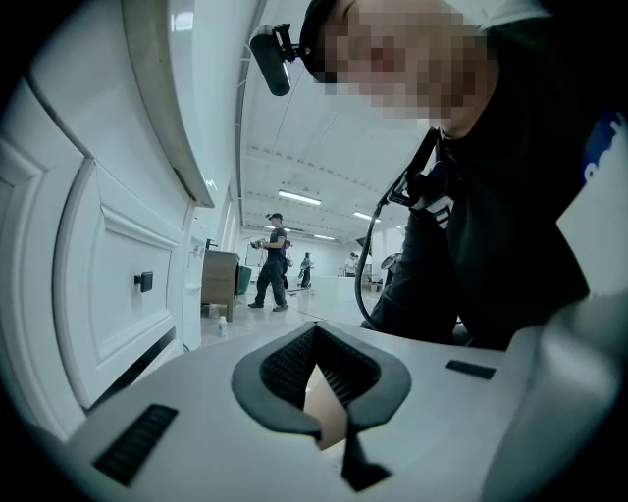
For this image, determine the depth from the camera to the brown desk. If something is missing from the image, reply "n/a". 1.3 m
